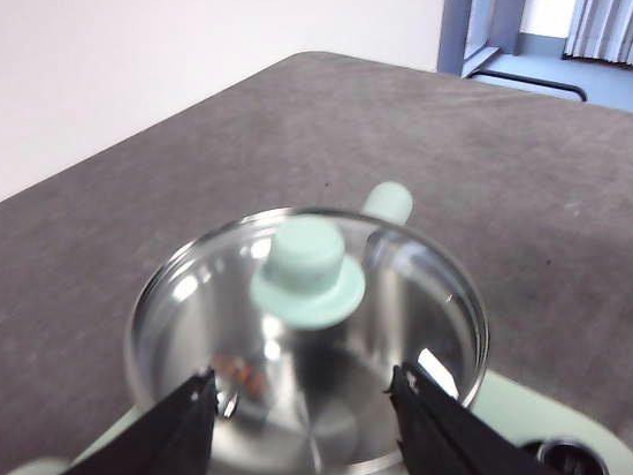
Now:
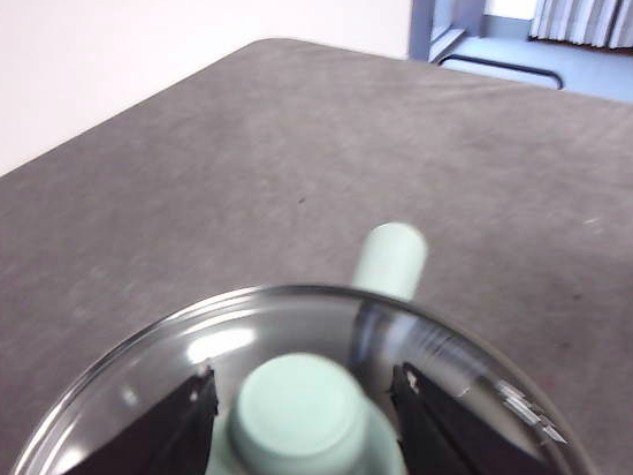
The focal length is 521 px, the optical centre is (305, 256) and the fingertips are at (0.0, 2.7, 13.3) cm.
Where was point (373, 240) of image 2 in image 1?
[374, 193]
